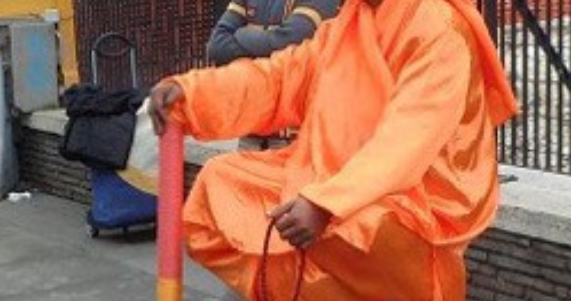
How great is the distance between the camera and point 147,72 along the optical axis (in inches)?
417

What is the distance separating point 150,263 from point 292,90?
4430 mm

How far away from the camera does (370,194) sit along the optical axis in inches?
147

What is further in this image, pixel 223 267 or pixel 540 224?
pixel 540 224

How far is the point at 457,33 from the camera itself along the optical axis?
13.4 feet

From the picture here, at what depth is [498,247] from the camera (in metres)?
6.89

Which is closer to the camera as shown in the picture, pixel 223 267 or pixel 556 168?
pixel 223 267

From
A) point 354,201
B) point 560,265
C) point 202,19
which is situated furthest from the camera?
point 202,19

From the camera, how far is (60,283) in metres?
8.38

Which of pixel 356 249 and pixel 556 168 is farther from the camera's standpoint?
pixel 556 168

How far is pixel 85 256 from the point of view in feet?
29.6

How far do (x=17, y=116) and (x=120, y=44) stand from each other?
96 cm

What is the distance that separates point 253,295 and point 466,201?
635 millimetres

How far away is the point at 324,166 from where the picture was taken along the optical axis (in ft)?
13.5

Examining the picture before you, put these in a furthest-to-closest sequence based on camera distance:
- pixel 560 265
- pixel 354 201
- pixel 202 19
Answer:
pixel 202 19, pixel 560 265, pixel 354 201

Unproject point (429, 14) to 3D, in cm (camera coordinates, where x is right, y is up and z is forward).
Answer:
(39, 37, 411)

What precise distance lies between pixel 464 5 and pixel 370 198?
77 centimetres

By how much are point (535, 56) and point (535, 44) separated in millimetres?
55

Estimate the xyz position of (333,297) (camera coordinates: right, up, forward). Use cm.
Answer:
(13, -39, 401)

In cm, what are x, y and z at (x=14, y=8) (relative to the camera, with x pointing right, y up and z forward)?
(-199, 105, 1123)

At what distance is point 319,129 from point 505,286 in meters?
2.93

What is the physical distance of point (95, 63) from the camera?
10.9 metres

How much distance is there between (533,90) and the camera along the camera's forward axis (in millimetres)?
7360
